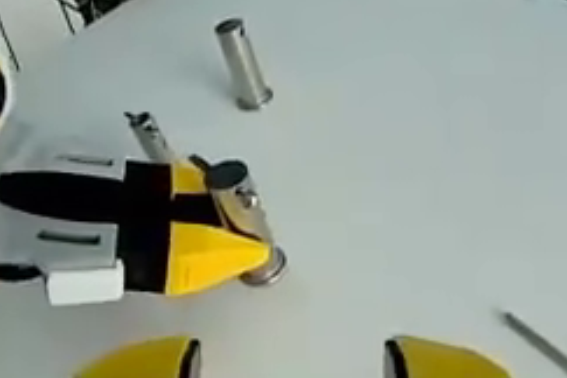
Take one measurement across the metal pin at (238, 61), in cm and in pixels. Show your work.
Real span ≈ 6.7 cm
Endpoints: (222, 21), (258, 108)
Span in the image = √((258 - 222)² + (108 - 21)²) = 94 px
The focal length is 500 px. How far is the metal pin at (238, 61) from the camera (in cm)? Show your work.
Distance from the camera = focal length · real span / span in the image = 500 · 6.7 / 94 = 35.6 cm
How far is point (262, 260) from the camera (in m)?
0.208
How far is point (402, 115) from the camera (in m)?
0.305
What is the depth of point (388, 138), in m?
0.292
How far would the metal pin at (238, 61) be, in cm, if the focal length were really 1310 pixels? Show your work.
Distance from the camera = focal length · real span / span in the image = 1310 · 6.7 / 94 = 93.4 cm
